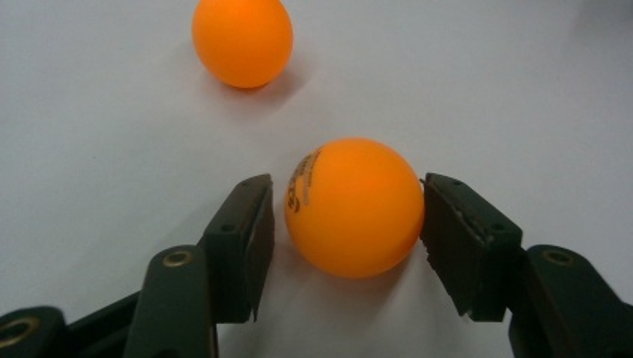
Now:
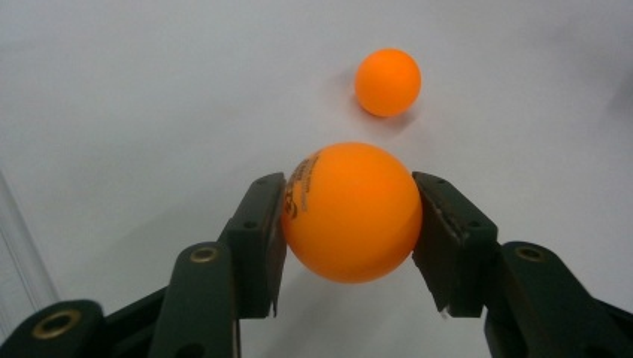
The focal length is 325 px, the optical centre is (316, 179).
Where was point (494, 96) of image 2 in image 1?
[419, 36]
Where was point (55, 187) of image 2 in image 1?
out of view
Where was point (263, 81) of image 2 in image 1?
[72, 67]
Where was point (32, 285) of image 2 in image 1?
out of view
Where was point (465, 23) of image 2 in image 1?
out of view
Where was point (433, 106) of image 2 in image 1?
[332, 62]
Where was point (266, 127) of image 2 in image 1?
[66, 134]
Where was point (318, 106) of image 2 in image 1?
[156, 89]
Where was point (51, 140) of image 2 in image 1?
out of view
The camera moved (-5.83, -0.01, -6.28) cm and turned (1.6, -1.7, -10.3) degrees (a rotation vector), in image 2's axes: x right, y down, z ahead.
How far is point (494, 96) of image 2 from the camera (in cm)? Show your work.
Same point in image 1: (419, 36)
Lens distortion: small
Without the rotation = (419, 36) rotated by (-1.6, 1.7, 10.3) degrees = (452, 67)
Parallax in x = 452 - 494 = -42 px
Pixels from centre = 452 - 316 = 136 px
Depth = (focal length * move right - pixels from centre * move ahead) / parallax = (325 * (-5.83) - 136 * (-6.28)) / (-42) = (-1894.75 - (-854.08)) / (-42) = -1040.67 / (-42) = 24.8 cm
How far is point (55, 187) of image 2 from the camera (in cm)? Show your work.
Same point in image 1: out of view, so can't triangulate
Estimated depth: about 15.0 cm
